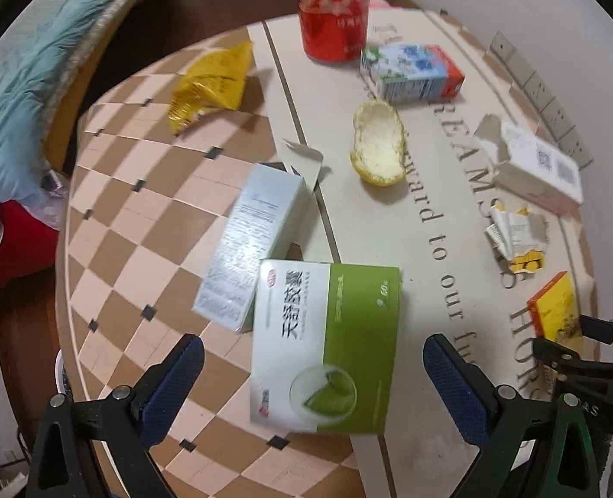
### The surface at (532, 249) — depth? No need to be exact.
15 cm

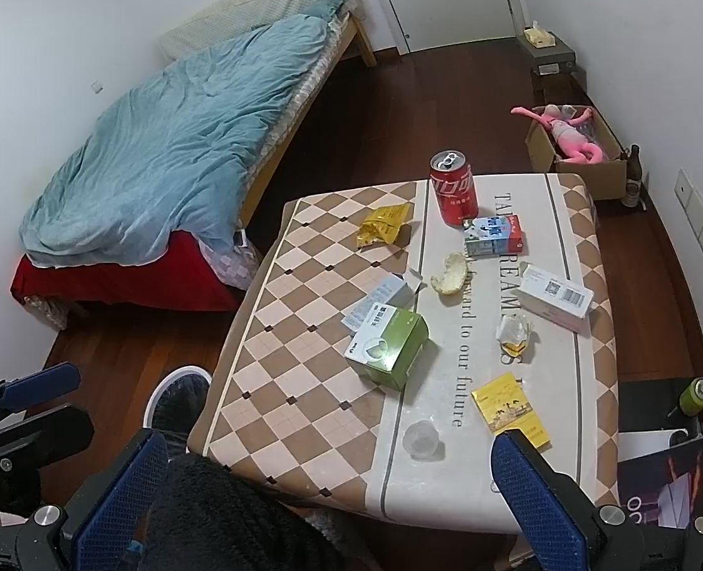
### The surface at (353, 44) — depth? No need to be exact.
239 cm

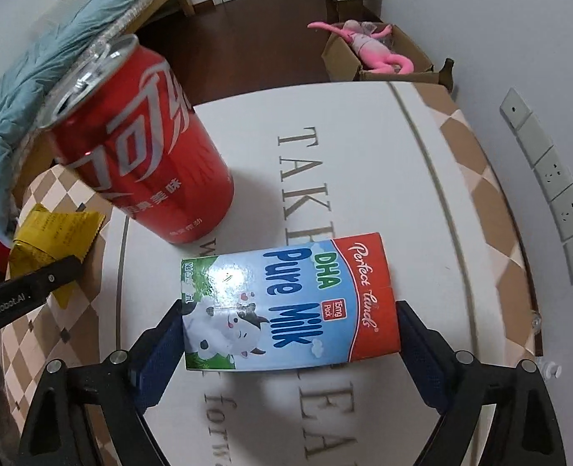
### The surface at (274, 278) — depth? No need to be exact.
10 cm

